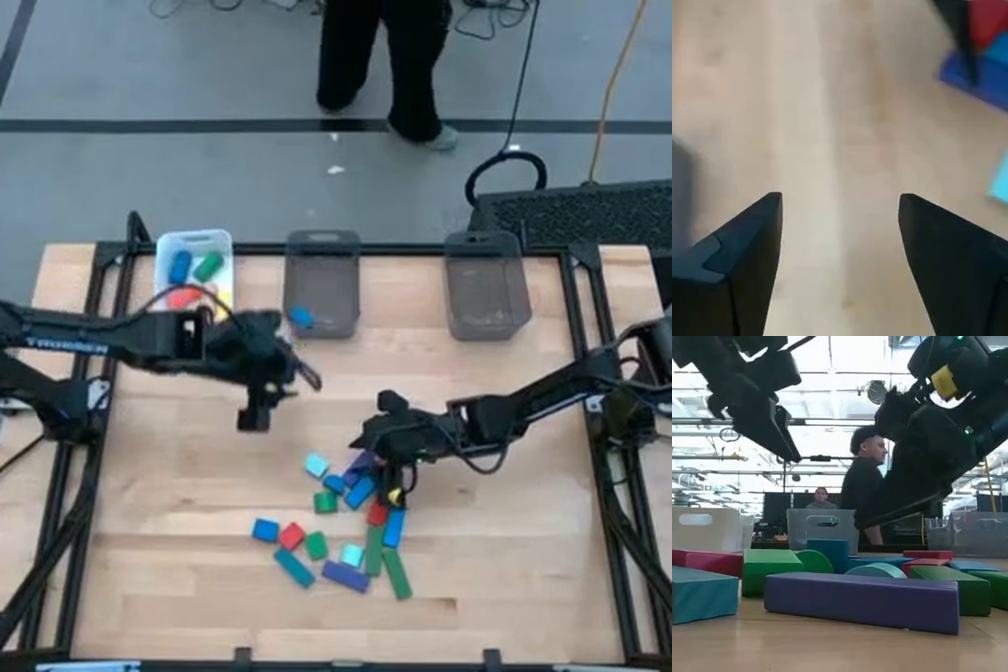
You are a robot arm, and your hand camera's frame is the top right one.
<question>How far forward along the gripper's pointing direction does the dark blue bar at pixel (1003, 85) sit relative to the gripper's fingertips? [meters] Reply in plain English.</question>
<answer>The along-axis distance from the fingertips to the dark blue bar at pixel (1003, 85) works out to 0.140 m.</answer>
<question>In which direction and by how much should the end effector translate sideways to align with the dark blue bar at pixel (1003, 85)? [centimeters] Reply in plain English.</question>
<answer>Lining my fingers up with the dark blue bar at pixel (1003, 85) takes a sideways move of 12.6 cm right.</answer>
